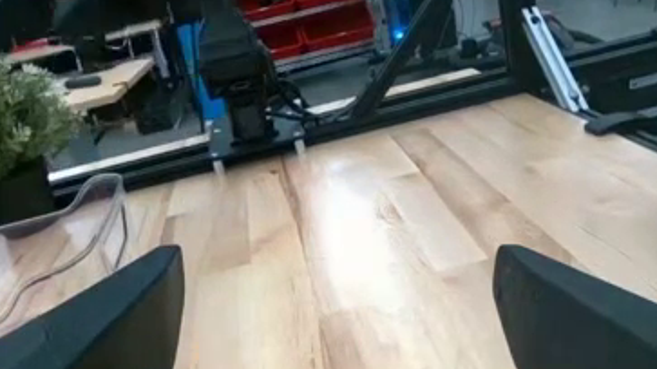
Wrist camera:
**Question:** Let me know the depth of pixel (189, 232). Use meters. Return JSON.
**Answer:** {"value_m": 0.594}

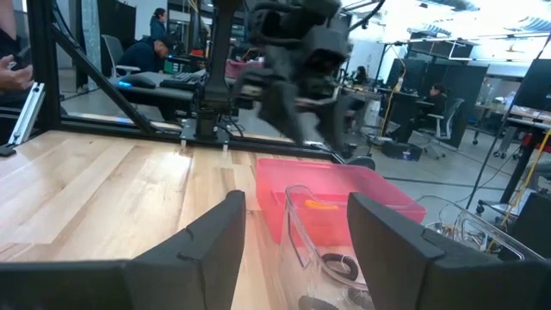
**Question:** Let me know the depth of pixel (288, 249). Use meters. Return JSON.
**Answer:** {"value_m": 0.338}

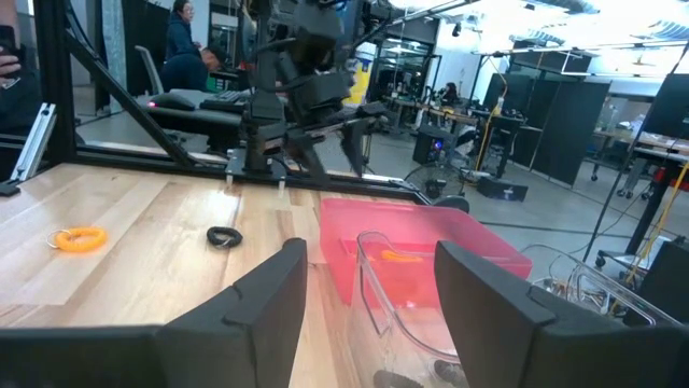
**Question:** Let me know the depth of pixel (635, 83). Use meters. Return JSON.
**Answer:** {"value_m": 4.572}

